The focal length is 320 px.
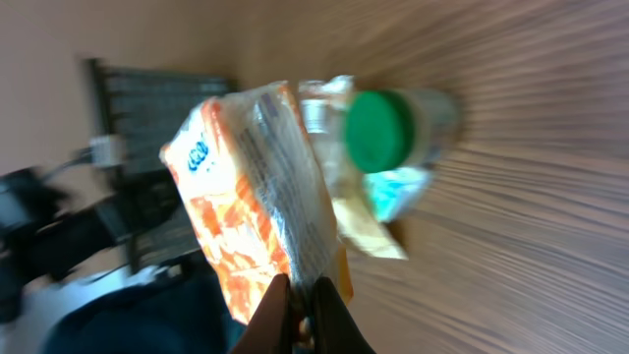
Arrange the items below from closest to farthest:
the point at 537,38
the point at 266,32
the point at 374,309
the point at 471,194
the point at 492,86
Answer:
1. the point at 537,38
2. the point at 492,86
3. the point at 471,194
4. the point at 374,309
5. the point at 266,32

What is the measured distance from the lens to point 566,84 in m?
0.205

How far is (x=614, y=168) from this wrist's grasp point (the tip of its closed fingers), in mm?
212

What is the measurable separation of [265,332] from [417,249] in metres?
0.303

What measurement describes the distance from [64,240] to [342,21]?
1.360 ft

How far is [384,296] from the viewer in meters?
0.393

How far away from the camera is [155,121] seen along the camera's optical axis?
1.900 ft

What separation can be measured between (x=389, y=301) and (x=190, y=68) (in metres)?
0.849

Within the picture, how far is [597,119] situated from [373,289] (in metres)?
0.297

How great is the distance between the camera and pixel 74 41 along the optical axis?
78.0 centimetres

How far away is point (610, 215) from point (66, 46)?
1.035 metres

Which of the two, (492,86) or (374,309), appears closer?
(492,86)

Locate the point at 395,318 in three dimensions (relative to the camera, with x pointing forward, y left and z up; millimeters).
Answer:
(383, -101, -172)

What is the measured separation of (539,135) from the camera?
0.223m

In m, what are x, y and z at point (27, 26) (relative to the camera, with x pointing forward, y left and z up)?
(0.733, 0.658, 0.346)

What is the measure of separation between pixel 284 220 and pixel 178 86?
599mm

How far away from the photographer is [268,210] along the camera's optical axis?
8.6 cm

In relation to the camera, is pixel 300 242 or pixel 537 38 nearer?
pixel 300 242

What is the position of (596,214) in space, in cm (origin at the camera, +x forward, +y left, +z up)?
(20.3, -18.3, -2.5)

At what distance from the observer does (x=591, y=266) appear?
0.210 meters

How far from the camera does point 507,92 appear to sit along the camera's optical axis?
23.6 centimetres

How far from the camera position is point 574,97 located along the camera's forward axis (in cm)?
20.3

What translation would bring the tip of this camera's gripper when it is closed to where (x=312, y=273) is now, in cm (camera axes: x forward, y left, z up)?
(-0.7, 0.0, 0.8)

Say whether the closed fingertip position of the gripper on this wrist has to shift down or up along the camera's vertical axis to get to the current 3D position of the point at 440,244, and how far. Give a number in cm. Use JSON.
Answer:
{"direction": "down", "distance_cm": 3.2}

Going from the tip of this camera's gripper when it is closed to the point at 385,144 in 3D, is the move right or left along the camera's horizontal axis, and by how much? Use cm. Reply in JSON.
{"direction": "right", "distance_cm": 5.5}

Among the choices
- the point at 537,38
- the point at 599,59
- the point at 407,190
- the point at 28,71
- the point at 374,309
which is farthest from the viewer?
the point at 28,71
